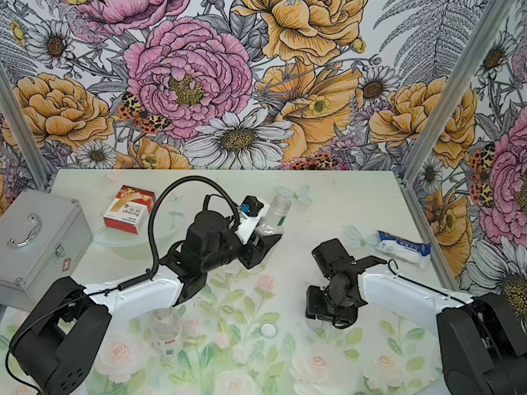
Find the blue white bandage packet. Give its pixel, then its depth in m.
(417, 253), 1.016 m
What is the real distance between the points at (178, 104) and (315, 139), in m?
0.434
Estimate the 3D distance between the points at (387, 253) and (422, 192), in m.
0.318
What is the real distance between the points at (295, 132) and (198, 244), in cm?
64.0
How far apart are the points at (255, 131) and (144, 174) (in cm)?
38.9
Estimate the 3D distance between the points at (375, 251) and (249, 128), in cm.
50.0
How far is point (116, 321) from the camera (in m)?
0.535
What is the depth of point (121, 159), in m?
1.238
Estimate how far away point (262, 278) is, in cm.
100.2
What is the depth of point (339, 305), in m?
0.775
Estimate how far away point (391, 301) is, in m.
0.605
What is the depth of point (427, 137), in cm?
114.0
